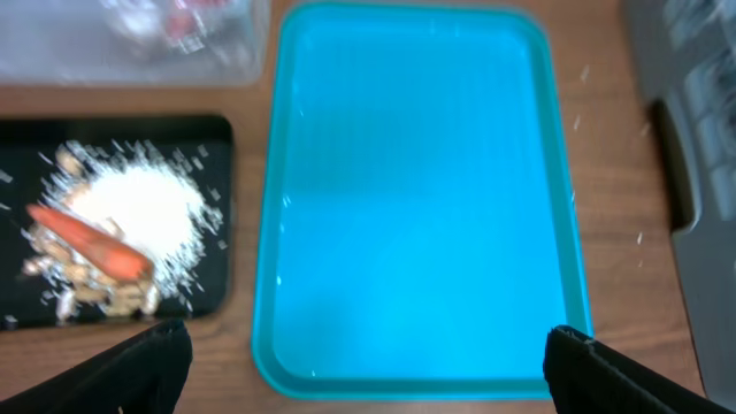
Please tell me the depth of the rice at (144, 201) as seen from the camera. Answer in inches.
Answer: 13.9 inches
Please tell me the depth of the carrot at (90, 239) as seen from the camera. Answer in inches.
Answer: 11.9 inches
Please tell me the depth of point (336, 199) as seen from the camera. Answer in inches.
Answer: 14.6 inches
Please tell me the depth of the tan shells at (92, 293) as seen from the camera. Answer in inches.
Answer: 12.6 inches
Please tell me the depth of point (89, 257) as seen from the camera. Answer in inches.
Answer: 11.9 inches
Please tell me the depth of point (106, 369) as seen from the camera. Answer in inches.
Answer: 2.6 inches
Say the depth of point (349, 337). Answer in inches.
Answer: 13.1 inches
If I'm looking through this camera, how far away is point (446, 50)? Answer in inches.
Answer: 17.0 inches
